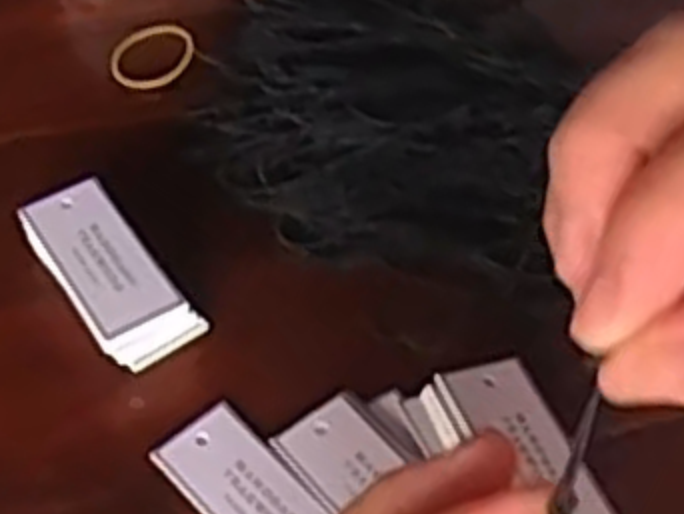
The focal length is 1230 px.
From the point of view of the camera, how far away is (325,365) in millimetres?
361

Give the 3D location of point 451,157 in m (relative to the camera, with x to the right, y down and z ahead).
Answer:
(0.035, -0.032, 0.395)

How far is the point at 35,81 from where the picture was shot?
0.444 m

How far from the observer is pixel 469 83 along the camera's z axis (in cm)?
40.7

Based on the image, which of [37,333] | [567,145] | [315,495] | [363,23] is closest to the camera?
[567,145]

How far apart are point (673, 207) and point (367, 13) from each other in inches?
9.45

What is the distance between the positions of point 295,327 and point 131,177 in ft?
0.264

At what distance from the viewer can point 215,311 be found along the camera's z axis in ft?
1.222

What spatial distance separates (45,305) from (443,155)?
13.4 centimetres

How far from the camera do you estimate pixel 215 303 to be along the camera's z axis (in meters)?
0.374

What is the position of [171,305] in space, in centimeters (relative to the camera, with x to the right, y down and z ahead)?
(-4.9, 1.4, 34.8)

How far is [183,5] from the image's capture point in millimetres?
477

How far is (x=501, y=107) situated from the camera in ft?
1.325

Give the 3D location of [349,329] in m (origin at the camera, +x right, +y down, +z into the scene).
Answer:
(0.002, 0.021, 0.369)

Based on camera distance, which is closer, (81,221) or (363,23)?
(81,221)

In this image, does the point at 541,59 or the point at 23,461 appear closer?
the point at 23,461

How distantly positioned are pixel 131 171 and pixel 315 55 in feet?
0.240

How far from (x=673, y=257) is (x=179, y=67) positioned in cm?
27.4

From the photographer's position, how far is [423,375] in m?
0.356

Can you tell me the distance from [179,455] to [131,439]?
0.015 metres

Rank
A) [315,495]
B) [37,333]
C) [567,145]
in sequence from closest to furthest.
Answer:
[567,145] < [315,495] < [37,333]

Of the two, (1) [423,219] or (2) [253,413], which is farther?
(1) [423,219]

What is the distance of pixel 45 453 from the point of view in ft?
1.119
